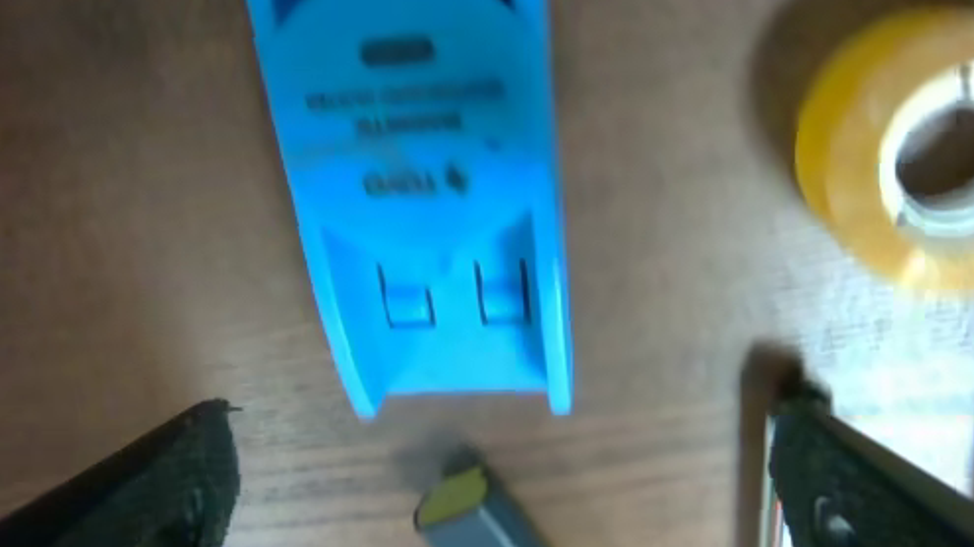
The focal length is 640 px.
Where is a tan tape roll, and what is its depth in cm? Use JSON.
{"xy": [963, 239], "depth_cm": 12.7}
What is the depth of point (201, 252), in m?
0.16
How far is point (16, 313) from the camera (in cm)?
17.1
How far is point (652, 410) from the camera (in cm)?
16.7
